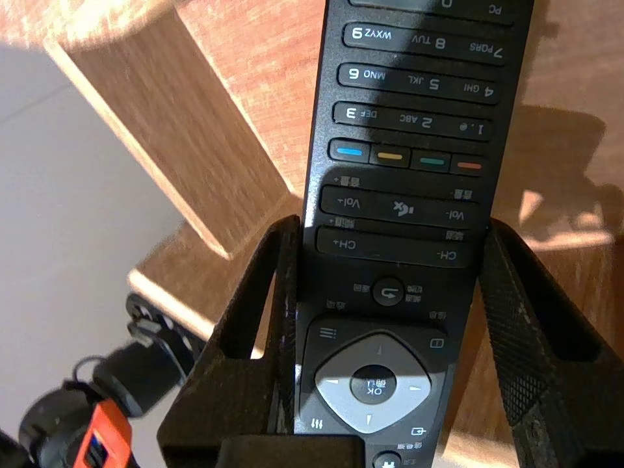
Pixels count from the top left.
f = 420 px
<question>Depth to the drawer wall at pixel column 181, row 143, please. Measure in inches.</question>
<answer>~9 in</answer>
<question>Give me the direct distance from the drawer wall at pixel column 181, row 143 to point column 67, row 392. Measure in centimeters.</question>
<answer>~40 cm</answer>
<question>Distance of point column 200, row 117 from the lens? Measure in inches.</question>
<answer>~9 in</answer>
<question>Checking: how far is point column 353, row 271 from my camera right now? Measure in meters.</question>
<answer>~0.10 m</answer>
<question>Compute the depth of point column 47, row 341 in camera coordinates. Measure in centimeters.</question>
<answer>~79 cm</answer>
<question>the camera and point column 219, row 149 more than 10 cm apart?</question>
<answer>Yes</answer>
